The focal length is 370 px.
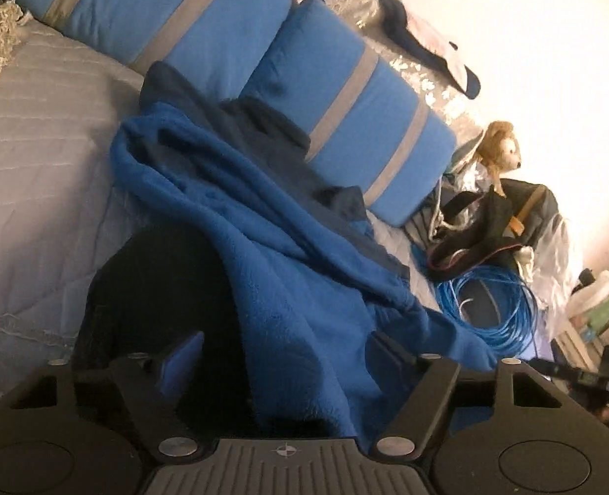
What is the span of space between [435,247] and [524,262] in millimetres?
291

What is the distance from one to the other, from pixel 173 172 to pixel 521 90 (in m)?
1.39

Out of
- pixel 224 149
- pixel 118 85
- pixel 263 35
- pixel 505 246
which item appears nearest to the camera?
pixel 224 149

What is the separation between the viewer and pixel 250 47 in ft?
2.06

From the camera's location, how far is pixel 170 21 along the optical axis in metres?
0.52

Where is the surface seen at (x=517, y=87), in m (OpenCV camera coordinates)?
(0.836, -0.623, 1.154)

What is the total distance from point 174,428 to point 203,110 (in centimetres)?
51.0

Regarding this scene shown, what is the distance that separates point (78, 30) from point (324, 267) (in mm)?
577

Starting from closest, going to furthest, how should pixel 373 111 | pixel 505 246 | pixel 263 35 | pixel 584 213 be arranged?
pixel 263 35
pixel 373 111
pixel 505 246
pixel 584 213

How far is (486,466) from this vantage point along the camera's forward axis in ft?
0.17

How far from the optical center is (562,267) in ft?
3.51

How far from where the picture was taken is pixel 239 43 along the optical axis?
23.98 inches

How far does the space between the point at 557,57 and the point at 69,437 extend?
1.73 meters

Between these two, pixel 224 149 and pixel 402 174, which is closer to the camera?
pixel 224 149

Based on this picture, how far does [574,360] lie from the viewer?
2.88m

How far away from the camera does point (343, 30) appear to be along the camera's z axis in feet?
2.30

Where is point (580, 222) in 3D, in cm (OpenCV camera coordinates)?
(169.0, -15.9, 176.6)

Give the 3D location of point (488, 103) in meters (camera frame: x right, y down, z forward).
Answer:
(0.691, -0.539, 1.171)

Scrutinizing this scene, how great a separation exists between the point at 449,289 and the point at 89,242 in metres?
0.85

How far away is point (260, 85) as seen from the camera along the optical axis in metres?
0.68

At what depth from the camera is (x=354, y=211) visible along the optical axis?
0.71m

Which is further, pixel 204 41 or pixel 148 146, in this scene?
pixel 204 41

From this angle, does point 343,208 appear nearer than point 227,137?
No
